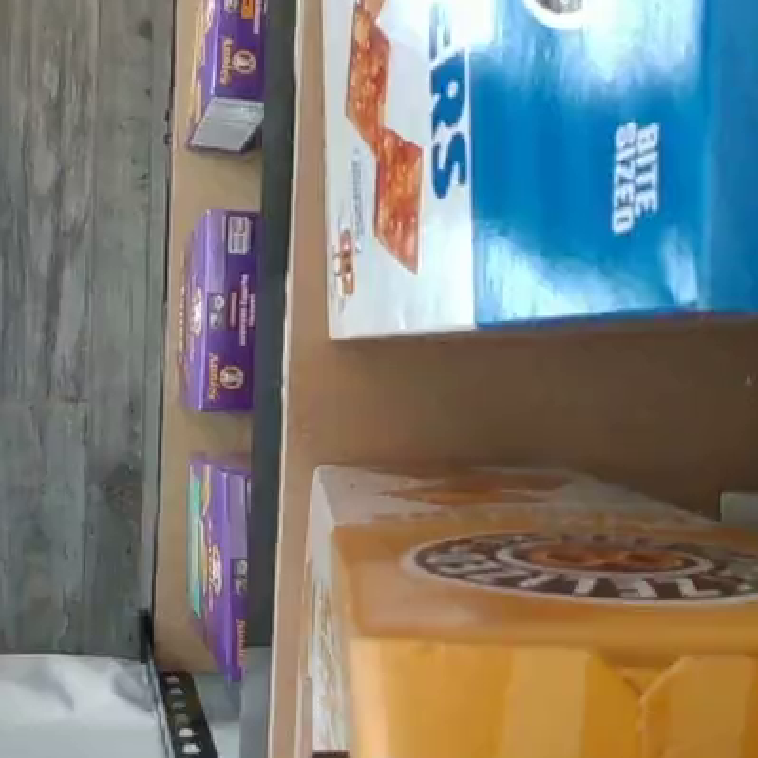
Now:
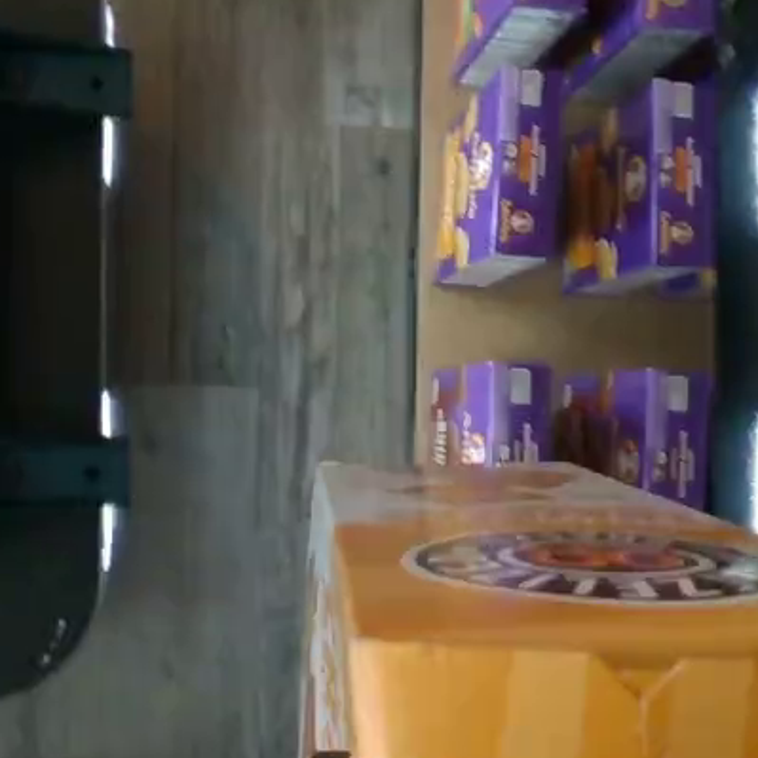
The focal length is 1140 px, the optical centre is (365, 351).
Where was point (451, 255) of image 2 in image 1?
[193, 111]
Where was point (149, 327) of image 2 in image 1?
out of view
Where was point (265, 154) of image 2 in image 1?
[14, 8]
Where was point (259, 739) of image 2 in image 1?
[0, 622]
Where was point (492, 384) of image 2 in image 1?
[209, 230]
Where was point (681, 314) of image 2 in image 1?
hidden
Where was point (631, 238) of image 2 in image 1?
hidden
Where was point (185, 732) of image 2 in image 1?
out of view
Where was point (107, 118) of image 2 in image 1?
out of view
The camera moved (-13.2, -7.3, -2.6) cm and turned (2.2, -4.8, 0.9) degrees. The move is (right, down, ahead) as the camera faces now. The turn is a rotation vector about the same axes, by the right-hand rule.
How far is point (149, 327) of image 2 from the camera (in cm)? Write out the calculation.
Match in image 1: out of view, so can't triangulate
Estimated depth ≈ 104.9 cm
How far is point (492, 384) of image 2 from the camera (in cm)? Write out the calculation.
Match in image 1: (209, 230)
Lens distortion: small
Corrected for the turn = (209, 230) rotated by (-2.2, 4.8, -0.9) degrees = (304, 277)
Parallax in x = 304 − 492 = -188 px
Pixels from centre = 304 − 365 = -61 px
Depth = (focal length × move right − pixels from centre × move ahead) / parallax = (1140 × (-13.2) − (-61) × (-2.6)) / (-188) = (-15048 − 158.6) / (-188) = -15206.6 / (-188) = 80.9 cm
